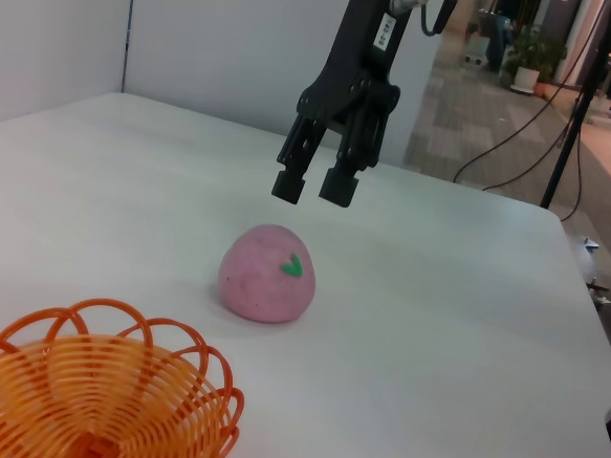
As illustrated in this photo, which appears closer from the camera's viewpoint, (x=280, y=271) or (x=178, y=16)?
(x=280, y=271)

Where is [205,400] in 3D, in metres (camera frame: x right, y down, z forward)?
(-0.044, 0.076, 0.280)

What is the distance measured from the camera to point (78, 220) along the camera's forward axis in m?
0.457

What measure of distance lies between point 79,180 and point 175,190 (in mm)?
78

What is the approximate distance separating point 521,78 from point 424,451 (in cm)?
464.8

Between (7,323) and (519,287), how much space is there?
1.227ft

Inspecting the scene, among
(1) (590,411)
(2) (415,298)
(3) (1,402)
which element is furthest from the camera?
(2) (415,298)

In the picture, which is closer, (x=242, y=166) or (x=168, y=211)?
(x=168, y=211)

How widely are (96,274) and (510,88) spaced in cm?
469.9

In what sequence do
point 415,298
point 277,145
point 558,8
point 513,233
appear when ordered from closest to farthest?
point 415,298, point 513,233, point 277,145, point 558,8

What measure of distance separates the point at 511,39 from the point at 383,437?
4610 mm

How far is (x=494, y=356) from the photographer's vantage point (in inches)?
16.10

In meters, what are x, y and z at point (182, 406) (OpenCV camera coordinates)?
(-0.054, 0.079, 0.282)

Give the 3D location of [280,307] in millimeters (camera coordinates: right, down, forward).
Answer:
(-15, 47, 380)

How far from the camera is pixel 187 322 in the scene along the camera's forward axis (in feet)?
1.210

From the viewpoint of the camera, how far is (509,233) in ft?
2.070

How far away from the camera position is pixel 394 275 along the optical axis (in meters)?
0.488

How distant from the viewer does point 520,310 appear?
1.568ft

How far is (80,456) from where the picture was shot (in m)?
0.261

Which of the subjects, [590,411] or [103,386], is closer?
[103,386]

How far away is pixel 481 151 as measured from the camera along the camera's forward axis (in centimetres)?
314.6

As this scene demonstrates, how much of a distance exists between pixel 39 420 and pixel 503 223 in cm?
50.5

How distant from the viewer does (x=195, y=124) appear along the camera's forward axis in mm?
748
